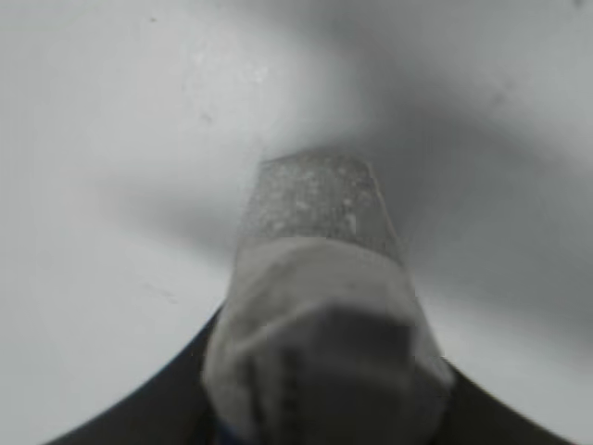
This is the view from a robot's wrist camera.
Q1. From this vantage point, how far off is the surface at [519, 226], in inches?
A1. around 6.2 in

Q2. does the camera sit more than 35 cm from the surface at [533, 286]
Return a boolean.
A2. false

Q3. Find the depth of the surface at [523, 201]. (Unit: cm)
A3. around 15.6 cm

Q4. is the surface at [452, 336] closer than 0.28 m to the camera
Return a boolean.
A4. true

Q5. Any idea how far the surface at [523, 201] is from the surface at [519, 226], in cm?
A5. around 0.9 cm

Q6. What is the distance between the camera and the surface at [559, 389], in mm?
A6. around 181 mm

